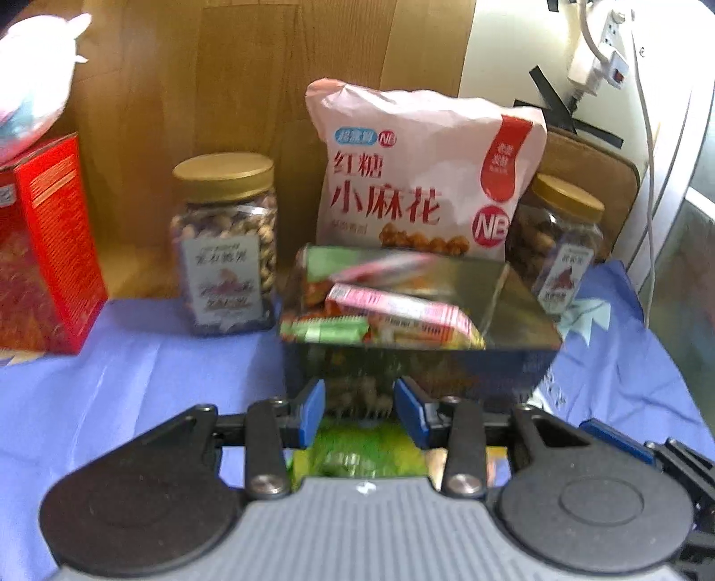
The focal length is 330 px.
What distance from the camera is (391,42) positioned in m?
0.24

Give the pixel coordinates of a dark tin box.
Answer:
[420,371]

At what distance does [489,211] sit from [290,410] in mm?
274

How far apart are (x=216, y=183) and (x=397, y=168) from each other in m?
0.15

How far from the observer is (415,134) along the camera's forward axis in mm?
254

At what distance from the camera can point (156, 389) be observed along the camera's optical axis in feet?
0.76

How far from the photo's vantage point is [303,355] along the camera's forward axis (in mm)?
204

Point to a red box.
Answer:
(45, 250)

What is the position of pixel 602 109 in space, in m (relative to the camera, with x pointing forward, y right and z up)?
(0.321, 0.335, 0.281)

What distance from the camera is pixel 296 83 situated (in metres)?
0.26

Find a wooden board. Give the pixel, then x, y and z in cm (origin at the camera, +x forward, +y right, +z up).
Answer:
(268, 90), at (25.5, -9.2, 20.4)

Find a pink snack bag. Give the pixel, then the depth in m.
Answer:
(425, 179), 0.274 m

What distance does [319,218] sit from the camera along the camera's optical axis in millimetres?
314

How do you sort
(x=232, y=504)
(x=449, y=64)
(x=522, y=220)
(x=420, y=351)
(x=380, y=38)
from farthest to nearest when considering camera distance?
1. (x=522, y=220)
2. (x=449, y=64)
3. (x=380, y=38)
4. (x=420, y=351)
5. (x=232, y=504)

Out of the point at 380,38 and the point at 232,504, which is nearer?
the point at 232,504

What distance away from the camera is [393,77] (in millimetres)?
271

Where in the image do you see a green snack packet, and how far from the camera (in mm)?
(358, 452), 204 mm

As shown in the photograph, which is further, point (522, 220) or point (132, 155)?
point (522, 220)

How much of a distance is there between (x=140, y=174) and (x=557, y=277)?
0.48m

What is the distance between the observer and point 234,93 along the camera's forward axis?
0.815ft

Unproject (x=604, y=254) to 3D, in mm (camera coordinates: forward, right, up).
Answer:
(486, 432, 95)

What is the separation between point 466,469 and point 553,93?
436 millimetres
